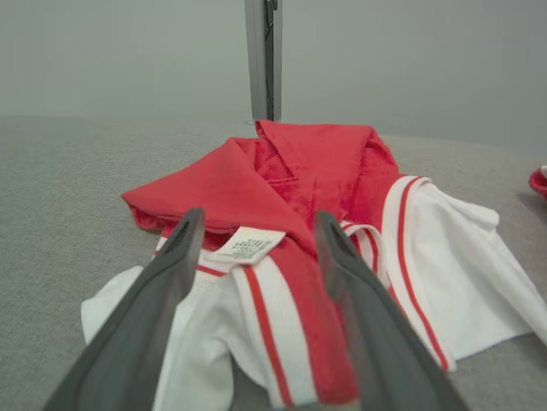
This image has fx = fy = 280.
Need to know if the spot at x=408, y=381 is further from the camera than the spot at x=211, y=194.
a: No
b: Yes
a
distance from camera to the spot at x=127, y=140?
a: 336 mm
b: 182 mm
a
Estimate depth: the spot at x=98, y=265.
a: 179 mm
b: 332 mm
a
distance camera the spot at x=154, y=281
a: 123 mm
b: 74 mm
b
Tell me the distance from the viewpoint to the spot at x=45, y=310.
a: 101 mm
b: 66 mm
c: 155 mm
c
I'd like the distance from the camera to the spot at x=145, y=285.
a: 38 mm
b: 73 mm
b
